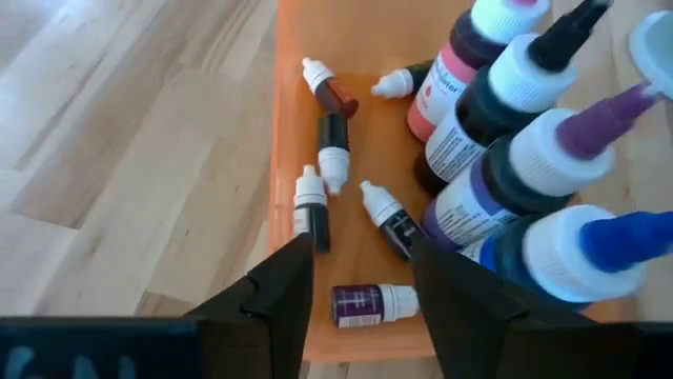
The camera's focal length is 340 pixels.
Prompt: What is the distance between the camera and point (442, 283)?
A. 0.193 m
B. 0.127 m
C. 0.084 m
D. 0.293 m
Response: C

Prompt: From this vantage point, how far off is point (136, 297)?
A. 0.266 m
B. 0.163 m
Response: B

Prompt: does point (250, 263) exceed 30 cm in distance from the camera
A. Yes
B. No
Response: B

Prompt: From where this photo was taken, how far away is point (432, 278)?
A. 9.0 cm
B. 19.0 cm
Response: A

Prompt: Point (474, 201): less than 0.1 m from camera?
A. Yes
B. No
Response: B

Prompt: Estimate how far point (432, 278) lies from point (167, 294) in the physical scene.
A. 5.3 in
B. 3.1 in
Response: A

